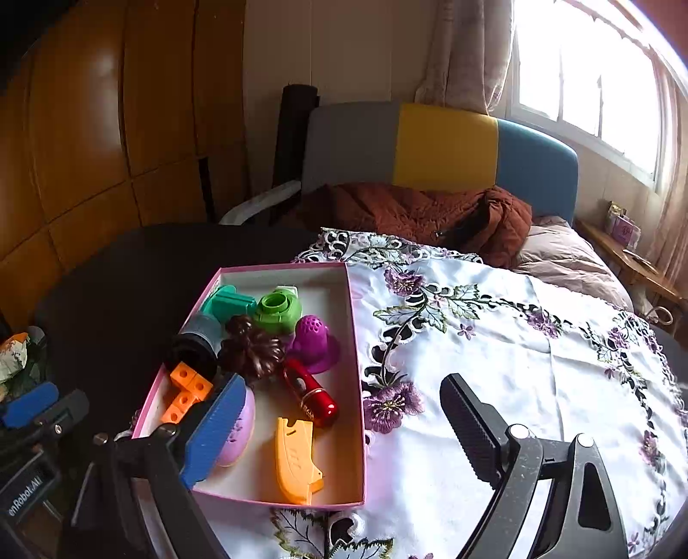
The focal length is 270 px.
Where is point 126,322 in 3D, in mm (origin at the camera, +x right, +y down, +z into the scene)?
(-331, 33, 305)

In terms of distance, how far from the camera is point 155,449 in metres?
0.05

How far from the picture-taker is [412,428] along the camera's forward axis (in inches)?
7.85

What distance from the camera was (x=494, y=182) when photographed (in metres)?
0.76

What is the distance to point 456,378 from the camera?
95mm

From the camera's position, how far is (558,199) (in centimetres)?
68.8

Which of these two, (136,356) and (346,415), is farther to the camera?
(136,356)

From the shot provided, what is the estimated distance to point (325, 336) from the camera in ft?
0.81

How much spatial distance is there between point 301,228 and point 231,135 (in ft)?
2.82

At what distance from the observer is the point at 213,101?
0.89 m

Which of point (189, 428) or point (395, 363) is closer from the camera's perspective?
point (189, 428)

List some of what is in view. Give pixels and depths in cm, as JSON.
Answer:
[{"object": "white embroidered cloth", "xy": [494, 356], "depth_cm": 26.5}, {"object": "brown coat", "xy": [413, 210], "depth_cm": 72.5}, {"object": "purple dome", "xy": [312, 337], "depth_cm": 23.9}, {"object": "dark cylinder", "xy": [195, 344], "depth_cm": 21.4}, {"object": "brown flower", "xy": [252, 350], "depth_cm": 22.0}, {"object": "sofa", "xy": [443, 142], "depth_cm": 76.9}]

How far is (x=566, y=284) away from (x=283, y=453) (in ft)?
2.14

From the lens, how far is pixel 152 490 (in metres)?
0.04

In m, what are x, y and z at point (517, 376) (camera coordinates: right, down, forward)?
(0.198, 0.085, 0.242)

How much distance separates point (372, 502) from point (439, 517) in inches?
2.08

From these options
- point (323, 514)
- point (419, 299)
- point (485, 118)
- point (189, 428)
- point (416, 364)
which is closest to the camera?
point (189, 428)

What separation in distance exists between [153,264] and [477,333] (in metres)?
0.60
